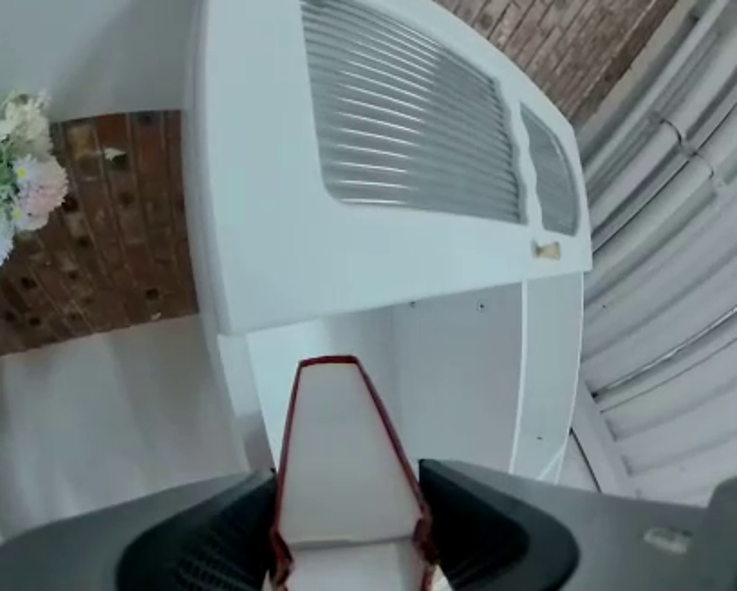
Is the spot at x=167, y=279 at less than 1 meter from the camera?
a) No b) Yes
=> b) Yes
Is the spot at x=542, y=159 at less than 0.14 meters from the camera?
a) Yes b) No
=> b) No
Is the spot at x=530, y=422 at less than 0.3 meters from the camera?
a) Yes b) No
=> b) No
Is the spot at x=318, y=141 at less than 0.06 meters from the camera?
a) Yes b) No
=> b) No
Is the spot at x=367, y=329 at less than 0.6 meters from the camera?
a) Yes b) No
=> a) Yes
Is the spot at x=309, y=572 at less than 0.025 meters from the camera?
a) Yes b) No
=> b) No
